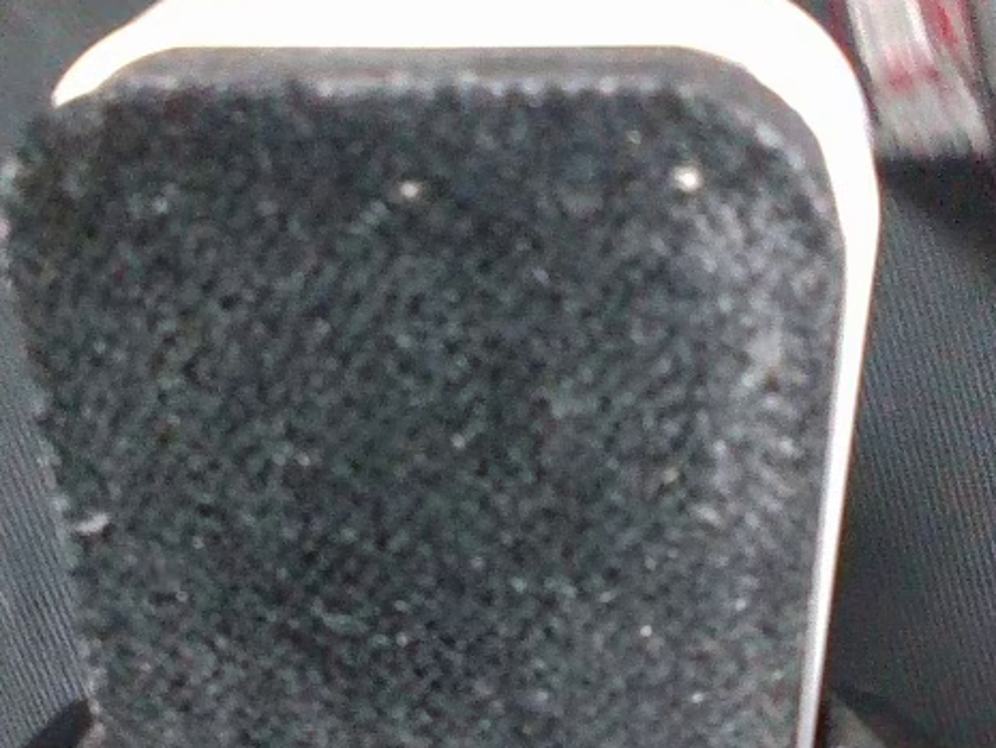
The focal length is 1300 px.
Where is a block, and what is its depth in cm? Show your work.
Location: (442, 521)
Opposite edges: (63, 518), (815, 518)
Size in pixels = 815 − 63 = 752 px
Actual size ≈ 4.9 cm
Distance from the camera = focal length × actual size / size in pixels = 1300 × 4.9 / 752 = 8.5 cm
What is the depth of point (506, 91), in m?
0.073
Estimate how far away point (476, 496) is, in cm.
8.3
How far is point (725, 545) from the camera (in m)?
0.083
